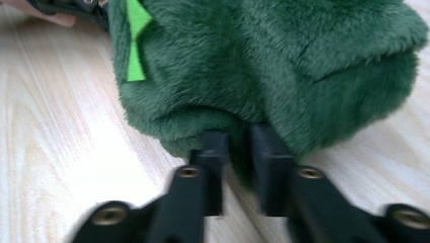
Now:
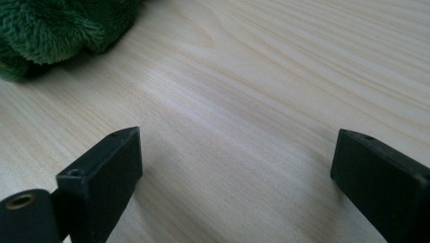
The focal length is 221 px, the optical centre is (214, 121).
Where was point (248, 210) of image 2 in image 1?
out of view
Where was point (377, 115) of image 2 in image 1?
out of view
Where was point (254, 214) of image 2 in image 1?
out of view
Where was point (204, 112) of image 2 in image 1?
out of view
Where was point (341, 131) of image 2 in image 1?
out of view
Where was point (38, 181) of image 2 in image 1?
out of view
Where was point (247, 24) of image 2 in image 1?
out of view
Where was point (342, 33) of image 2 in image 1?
out of view
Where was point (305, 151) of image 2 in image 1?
out of view
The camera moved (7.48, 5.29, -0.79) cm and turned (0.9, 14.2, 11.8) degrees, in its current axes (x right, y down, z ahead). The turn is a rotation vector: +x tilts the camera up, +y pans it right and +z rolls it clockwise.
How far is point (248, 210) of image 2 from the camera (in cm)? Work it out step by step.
Same point in image 1: out of view, so can't triangulate
Depth by eye ≈ 9.3 cm
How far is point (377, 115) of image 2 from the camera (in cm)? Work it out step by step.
Same point in image 1: out of view, so can't triangulate
Depth by eye ≈ 11.4 cm
